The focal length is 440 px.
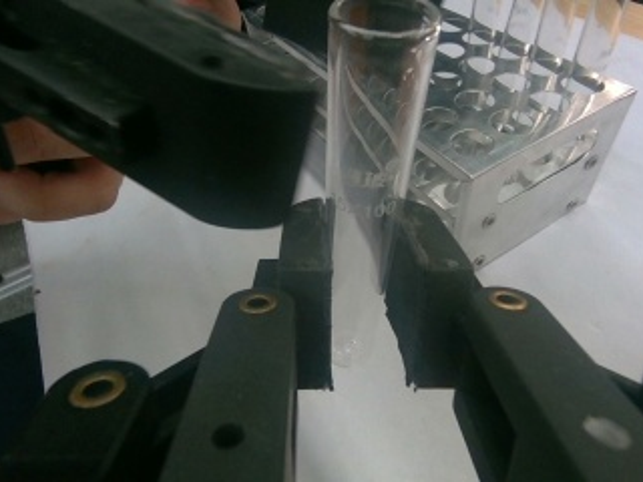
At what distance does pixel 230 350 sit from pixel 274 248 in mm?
203

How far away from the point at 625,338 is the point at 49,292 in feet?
1.026

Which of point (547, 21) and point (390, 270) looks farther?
point (547, 21)

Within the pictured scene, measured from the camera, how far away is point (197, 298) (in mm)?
247

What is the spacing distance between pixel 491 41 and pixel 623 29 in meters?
0.272

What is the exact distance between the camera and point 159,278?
10.26 inches

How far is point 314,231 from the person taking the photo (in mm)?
86

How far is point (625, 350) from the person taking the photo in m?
0.195

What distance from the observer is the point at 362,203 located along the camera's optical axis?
0.249 ft

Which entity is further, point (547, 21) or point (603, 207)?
point (603, 207)

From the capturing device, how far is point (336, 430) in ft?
0.624

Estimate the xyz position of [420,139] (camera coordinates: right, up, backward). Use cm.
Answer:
(4.5, 4.6, -19.8)

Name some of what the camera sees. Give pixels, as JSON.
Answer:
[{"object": "upright glass test tube", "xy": [366, 151]}]

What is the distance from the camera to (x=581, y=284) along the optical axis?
22.0 cm

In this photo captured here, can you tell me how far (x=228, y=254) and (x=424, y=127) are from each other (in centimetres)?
13.7

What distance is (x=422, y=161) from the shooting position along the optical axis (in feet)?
0.663

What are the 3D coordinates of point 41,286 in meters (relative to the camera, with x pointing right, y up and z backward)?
(-0.173, -0.028, -0.269)

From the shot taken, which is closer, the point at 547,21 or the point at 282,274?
the point at 282,274
